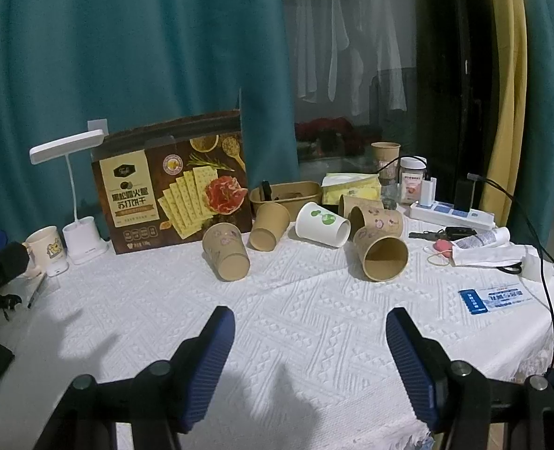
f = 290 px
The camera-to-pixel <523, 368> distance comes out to 25.6 centimeters.
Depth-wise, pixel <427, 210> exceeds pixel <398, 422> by 35.8 centimeters.
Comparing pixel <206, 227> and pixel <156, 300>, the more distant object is pixel <206, 227>.
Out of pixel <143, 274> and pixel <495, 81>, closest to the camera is pixel <143, 274>.
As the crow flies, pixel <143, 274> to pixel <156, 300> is 10.5 centimeters.
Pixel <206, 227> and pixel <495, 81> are 108.3 centimeters apart.
